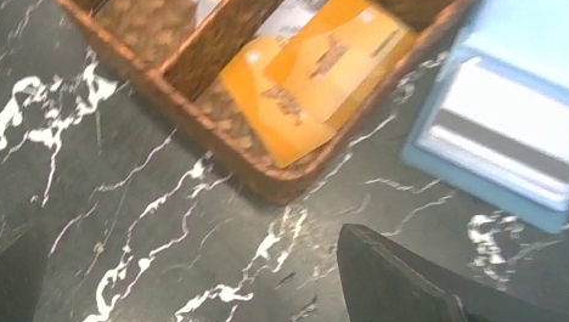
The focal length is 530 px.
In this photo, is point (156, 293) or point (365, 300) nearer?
point (365, 300)

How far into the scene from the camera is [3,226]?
1.072ft

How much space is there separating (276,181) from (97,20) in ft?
0.61

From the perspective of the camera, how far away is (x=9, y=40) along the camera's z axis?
13.86 inches

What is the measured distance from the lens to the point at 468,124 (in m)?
0.35

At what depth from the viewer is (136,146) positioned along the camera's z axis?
0.34m

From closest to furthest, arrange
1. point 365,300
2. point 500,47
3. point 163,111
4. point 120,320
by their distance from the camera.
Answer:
1. point 365,300
2. point 120,320
3. point 163,111
4. point 500,47

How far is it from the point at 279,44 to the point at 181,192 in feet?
0.39

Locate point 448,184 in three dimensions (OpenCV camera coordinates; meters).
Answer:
(0.100, 0.015, 0.351)

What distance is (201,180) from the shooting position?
0.34 meters

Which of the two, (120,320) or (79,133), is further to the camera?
(79,133)

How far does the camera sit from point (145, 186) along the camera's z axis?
0.34m

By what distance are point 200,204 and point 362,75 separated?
135 millimetres

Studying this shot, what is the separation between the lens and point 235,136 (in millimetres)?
344

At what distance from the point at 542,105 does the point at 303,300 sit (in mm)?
193

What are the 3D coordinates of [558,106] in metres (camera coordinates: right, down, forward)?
(0.168, -0.034, 0.359)

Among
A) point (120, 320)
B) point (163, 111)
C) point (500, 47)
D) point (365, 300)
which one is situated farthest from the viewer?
point (500, 47)

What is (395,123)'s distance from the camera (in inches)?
14.07

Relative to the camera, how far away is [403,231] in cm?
34.4

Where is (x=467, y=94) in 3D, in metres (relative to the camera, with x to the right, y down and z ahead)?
(0.112, -0.042, 0.353)

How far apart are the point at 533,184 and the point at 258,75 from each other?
0.595ft

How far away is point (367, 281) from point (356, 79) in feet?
0.80

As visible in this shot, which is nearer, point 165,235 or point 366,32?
point 165,235
